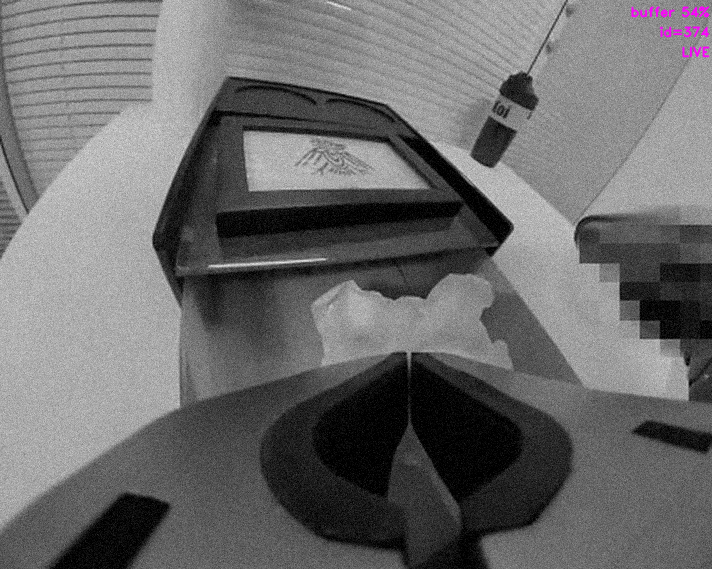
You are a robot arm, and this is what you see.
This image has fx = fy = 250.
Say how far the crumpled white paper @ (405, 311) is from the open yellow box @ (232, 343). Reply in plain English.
Roughly 3.8 inches.
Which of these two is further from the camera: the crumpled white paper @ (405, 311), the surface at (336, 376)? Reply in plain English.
The crumpled white paper @ (405, 311).
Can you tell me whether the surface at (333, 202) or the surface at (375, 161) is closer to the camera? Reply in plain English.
the surface at (333, 202)
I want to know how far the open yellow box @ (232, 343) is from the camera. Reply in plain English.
The camera is 5.6 inches from the open yellow box @ (232, 343).
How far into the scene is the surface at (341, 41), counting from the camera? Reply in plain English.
Maybe 11.6 inches.
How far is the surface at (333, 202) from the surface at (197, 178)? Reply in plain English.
I'd say 3.1 inches.
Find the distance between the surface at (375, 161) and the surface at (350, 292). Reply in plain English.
Estimated: 4.0 inches.
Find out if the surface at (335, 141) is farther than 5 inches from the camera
yes
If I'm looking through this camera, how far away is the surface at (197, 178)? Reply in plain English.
Looks like 4.9 inches.
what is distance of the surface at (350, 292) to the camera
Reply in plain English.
It's roughly 5.3 inches from the lens.
